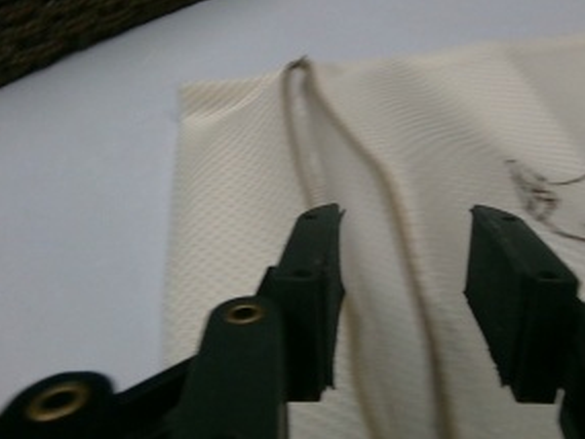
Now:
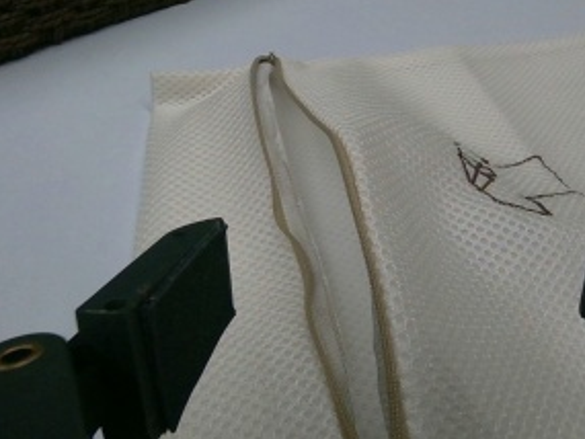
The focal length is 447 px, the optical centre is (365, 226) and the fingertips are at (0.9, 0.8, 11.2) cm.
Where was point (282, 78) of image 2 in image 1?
[315, 86]
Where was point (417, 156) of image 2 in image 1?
[464, 176]
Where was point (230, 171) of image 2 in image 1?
[264, 195]
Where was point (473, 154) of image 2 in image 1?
[526, 171]
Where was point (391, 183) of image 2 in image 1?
[437, 212]
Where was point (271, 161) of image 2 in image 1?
[308, 184]
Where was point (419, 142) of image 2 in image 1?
[466, 158]
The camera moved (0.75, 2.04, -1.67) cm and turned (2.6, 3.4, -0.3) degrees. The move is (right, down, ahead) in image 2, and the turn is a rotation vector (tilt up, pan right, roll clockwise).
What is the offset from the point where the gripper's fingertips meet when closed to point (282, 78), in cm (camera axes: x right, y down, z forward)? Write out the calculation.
In image 1: (315, 86)
Lens distortion: small
With the camera's turn undone = (315, 86) rotated by (-2.6, -3.4, 0.3) degrees = (289, 107)
Shift in y = 107 − 78 = 29 px
Pixels from centre = 107 − 226 = -119 px
Depth = (focal length × move down − pixels from centre × move ahead) / shift = (447 × 2.04 − (-119) × (-1.67)) / 29 = (911.88 − 198.73) / 29 = 713.15 / 29 = 24.6 cm
Right of the camera = (x − centre x) × depth / focal length = (282 − 365) × 24.6 / 447 = -4.6 cm
Down from the camera = (y − centre y) × depth / focal length = (78 − 226) × 24.6 / 447 = -8.1 cm
Offset = (right, down, depth) − fingertips = (-4.6, -8.1, 24.6) − (0.9, 0.8, 11.2) = (-5.5, -8.9, 13.4) cm
Between the fingers? no
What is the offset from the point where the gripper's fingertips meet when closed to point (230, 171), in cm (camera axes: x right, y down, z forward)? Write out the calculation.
In image 1: (264, 195)
Lens distortion: small
With the camera's turn undone = (264, 195) rotated by (-2.6, -3.4, 0.3) degrees = (236, 214)
Shift in y = 214 − 171 = 43 px
Pixels from centre = 214 − 226 = -12 px
Depth = (focal length × move down − pixels from centre × move ahead) / shift = (447 × 2.04 − (-12) × (-1.67)) / 43 = (911.88 − 20.04) / 43 = 891.84 / 43 = 20.7 cm
Right of the camera = (x − centre x) × depth / focal length = (230 − 365) × 20.7 / 447 = -6.3 cm
Down from the camera = (y − centre y) × depth / focal length = (171 − 226) × 20.7 / 447 = -2.5 cm
Offset = (right, down, depth) − fingertips = (-6.3, -2.5, 20.7) − (0.9, 0.8, 11.2) = (-7.2, -3.3, 9.5) cm
Between the fingers? no
